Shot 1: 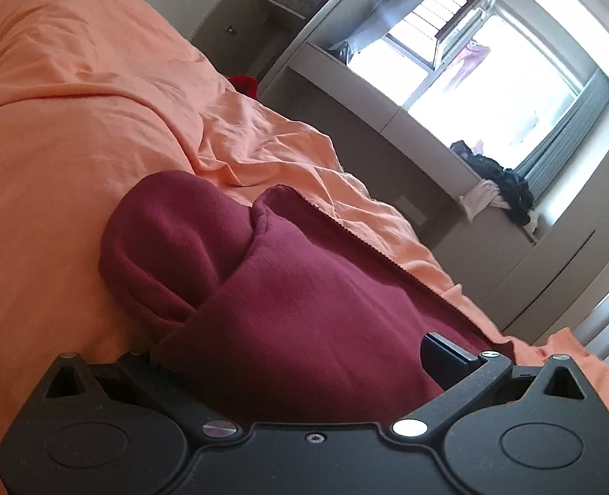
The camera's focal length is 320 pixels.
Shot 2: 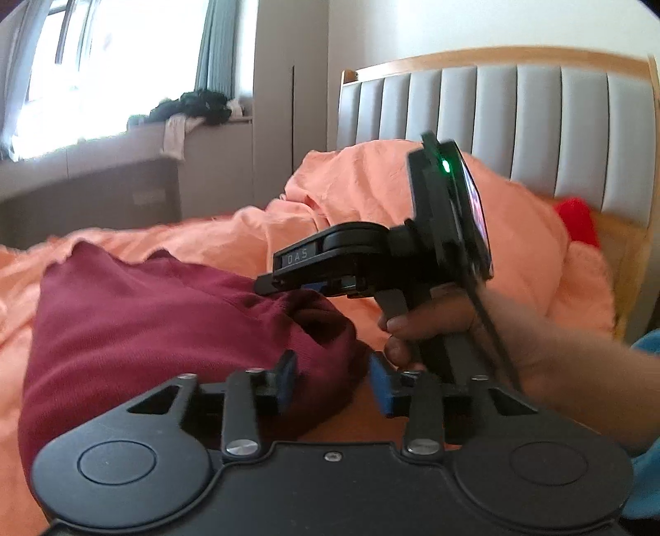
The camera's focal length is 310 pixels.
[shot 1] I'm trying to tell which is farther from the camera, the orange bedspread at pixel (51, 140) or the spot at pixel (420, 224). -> spot at pixel (420, 224)
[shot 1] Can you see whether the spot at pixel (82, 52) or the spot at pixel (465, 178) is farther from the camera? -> spot at pixel (465, 178)
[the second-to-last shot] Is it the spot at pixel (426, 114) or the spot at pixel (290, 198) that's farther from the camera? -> spot at pixel (426, 114)
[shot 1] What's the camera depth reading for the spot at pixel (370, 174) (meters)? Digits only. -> 2.31
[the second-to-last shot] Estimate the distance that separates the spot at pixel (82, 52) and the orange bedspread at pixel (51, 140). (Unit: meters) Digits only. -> 0.17
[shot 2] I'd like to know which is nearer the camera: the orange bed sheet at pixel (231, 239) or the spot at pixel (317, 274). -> spot at pixel (317, 274)
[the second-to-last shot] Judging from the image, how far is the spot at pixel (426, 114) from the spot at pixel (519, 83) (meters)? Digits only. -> 0.96
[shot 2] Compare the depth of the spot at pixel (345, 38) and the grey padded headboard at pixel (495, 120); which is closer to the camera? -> grey padded headboard at pixel (495, 120)
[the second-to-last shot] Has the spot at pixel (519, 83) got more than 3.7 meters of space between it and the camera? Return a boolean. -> False
